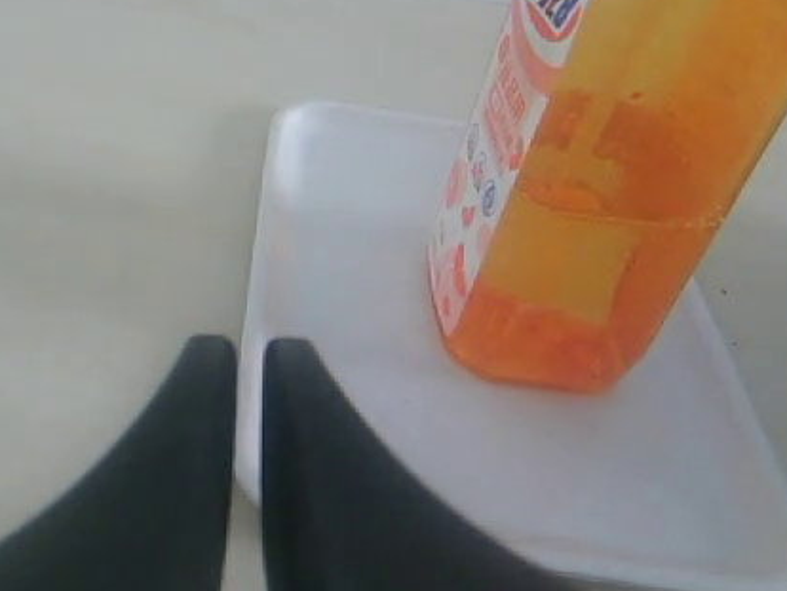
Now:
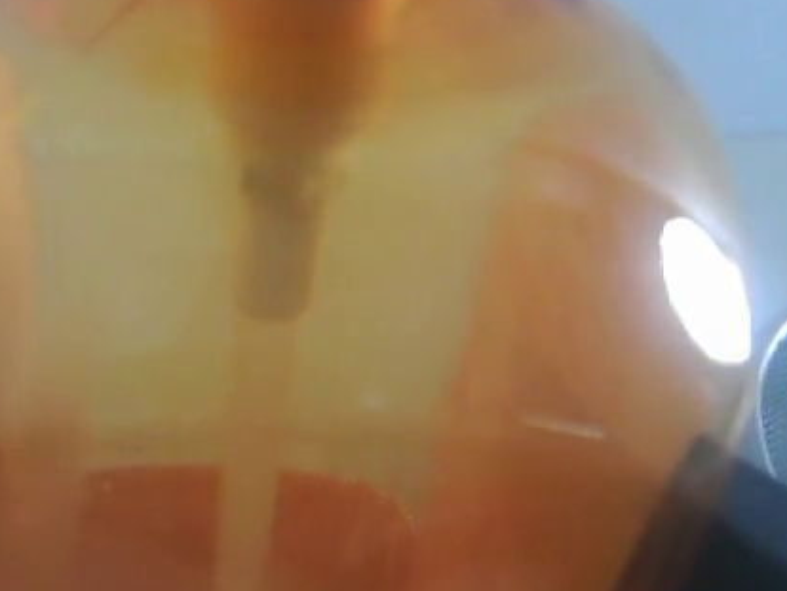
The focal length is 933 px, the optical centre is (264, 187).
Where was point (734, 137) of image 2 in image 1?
out of view
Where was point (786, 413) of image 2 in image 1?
out of view
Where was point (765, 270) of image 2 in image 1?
out of view
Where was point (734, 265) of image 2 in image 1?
out of view
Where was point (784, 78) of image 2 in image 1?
out of view
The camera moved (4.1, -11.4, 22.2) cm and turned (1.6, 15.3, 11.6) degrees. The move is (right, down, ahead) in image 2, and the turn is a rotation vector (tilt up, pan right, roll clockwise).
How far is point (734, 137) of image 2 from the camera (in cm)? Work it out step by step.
Same point in image 1: out of view, so can't triangulate
Depth ≈ 57.9 cm
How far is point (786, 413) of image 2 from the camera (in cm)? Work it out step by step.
Same point in image 1: out of view, so can't triangulate
Depth ≈ 27.8 cm
